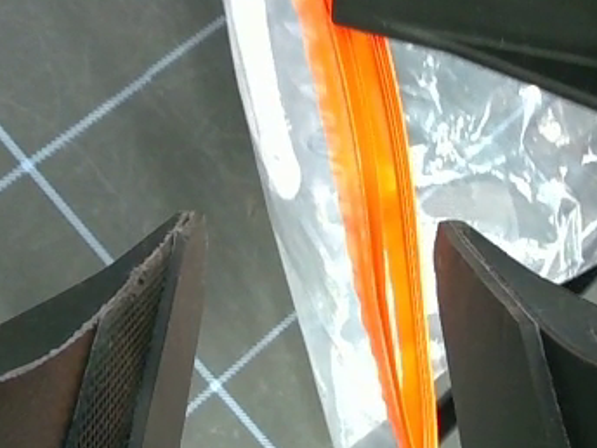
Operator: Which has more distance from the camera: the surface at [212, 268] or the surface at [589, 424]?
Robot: surface at [212, 268]
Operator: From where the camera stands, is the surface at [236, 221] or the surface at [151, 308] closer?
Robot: surface at [151, 308]
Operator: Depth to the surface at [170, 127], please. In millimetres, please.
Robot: 260
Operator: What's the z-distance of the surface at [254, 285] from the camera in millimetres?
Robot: 272
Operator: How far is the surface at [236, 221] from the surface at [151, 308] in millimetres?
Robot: 161
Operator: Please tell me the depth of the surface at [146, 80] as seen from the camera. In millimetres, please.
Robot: 256
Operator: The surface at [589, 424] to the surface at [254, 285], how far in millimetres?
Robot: 212
